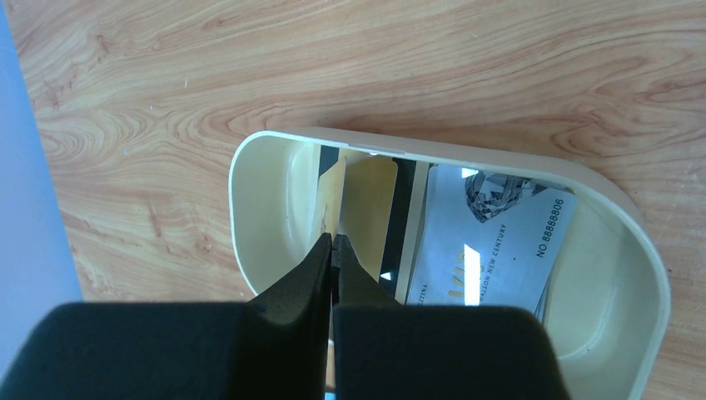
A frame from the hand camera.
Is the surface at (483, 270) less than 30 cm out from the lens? Yep
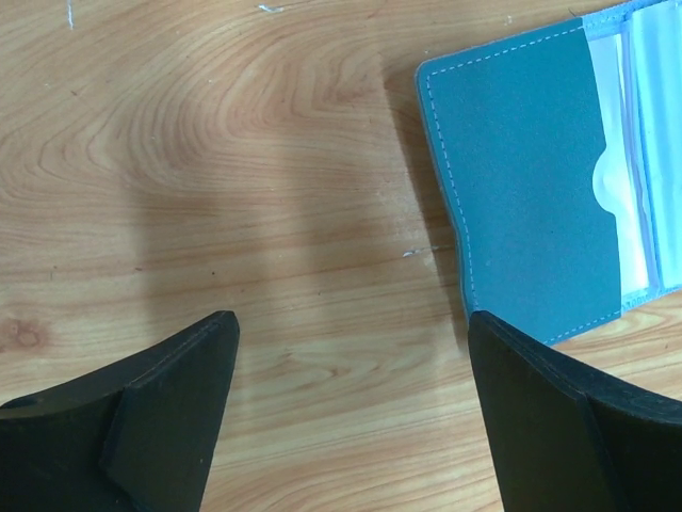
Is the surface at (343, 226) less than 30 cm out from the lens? Yep
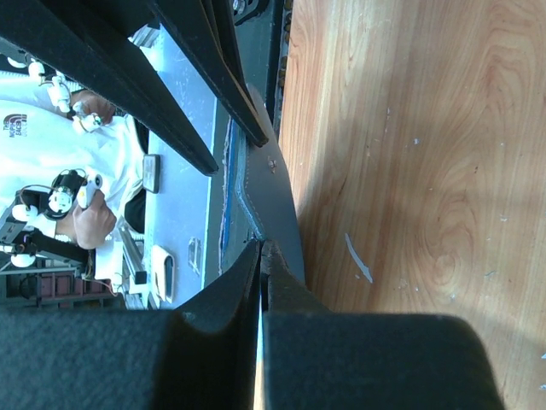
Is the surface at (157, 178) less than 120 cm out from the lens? Yep
